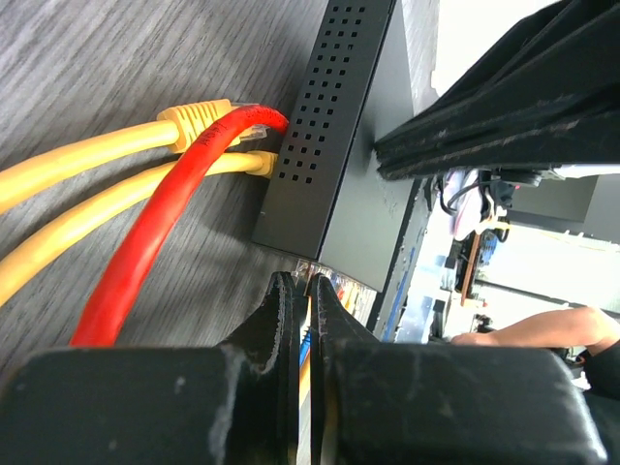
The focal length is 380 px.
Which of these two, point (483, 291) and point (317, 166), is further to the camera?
point (483, 291)

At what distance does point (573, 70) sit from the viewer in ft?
0.32

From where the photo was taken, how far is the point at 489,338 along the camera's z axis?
3.207ft

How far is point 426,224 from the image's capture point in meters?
0.55

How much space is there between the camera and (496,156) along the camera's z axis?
0.12 meters

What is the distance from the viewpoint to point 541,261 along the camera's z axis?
3612mm

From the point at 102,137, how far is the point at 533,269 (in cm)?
415.9

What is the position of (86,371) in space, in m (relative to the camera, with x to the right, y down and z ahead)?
(-0.019, 0.012, 0.033)

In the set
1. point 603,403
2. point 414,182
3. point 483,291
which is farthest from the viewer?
point 483,291

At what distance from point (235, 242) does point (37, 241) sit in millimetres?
73

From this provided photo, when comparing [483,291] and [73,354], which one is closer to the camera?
[73,354]

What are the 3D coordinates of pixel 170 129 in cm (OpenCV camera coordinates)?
(-3.5, -2.7, 9.5)

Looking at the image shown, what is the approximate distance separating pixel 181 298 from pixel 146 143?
0.177 ft

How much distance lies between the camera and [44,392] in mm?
31

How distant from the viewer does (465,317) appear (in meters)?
1.13

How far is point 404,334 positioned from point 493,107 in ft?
1.66

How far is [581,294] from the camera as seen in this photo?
3.44 metres

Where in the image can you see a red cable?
(155, 232)
